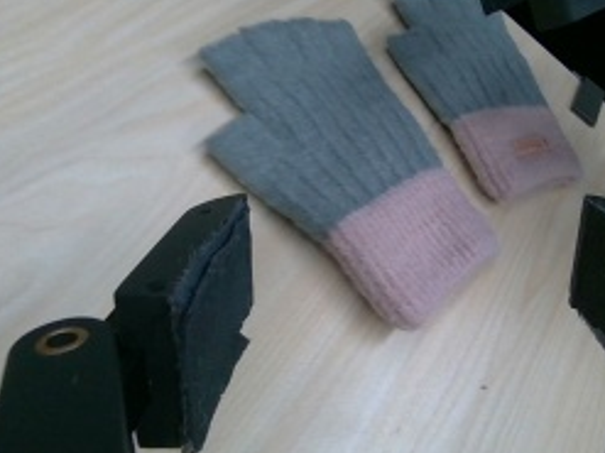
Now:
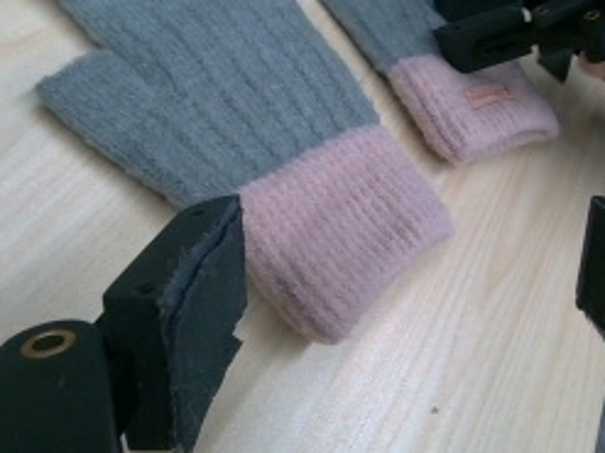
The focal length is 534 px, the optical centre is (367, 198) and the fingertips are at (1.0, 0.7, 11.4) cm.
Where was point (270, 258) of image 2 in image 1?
[369, 267]
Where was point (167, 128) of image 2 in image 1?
[293, 171]
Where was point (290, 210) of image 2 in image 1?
[381, 232]
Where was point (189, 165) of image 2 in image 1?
[310, 198]
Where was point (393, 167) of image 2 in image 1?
[453, 201]
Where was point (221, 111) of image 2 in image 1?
[329, 158]
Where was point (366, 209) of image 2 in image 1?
[433, 232]
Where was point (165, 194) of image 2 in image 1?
[293, 220]
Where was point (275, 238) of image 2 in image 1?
[372, 253]
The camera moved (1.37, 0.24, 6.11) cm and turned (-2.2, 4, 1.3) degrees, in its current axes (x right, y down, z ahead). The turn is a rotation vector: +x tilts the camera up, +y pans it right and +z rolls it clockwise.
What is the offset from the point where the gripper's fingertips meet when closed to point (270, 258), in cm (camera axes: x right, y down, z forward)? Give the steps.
In image 1: (369, 267)
Lens distortion: small
With the camera's turn undone = (369, 267) rotated by (2.2, -4, -1.3) degrees = (333, 247)
Shift in x = 333 - 270 = 63 px
Pixels from centre = 333 - 367 = -34 px
Depth = (focal length · move right - pixels from centre · move ahead) / shift = (534 · 1.37 - (-34) · 6.11) / 63 = (731.58 - (-207.74)) / 63 = 939.32 / 63 = 14.9 cm
Right of the camera = (x - centre x) · depth / focal length = (270 - 367) · 14.9 / 534 = -2.7 cm
Down from the camera = (y - centre y) · depth / focal length = (258 - 198) · 14.9 / 534 = 1.7 cm
Offset = (right, down, depth) - fingertips = (-2.7, 1.7, 14.9) - (1.0, 0.7, 11.4) = (-3.7, 1.0, 3.5) cm
Would the fingertips close on that exact spot? no
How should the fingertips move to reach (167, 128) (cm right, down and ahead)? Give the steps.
In image 1: (293, 171)
Lens distortion: small
With the camera's turn undone = (293, 171) rotated by (2.2, -4, -1.3) degrees = (253, 152)
Shift in x = 253 - 167 = 86 px
Pixels from centre = 253 - 367 = -114 px
Depth = (focal length · move right - pixels from centre · move ahead) / shift = (534 · 1.37 - (-114) · 6.11) / 86 = (731.58 - (-696.54)) / 86 = 1428.12 / 86 = 16.6 cm
Right of the camera = (x - centre x) · depth / focal length = (167 - 367) · 16.6 / 534 = -6.2 cm
Down from the camera = (y - centre y) · depth / focal length = (128 - 198) · 16.6 / 534 = -2.2 cm
Offset = (right, down, depth) - fingertips = (-6.2, -2.2, 16.6) - (1.0, 0.7, 11.4) = (-7.2, -2.9, 5.2) cm
Would the fingertips close on that exact spot? no
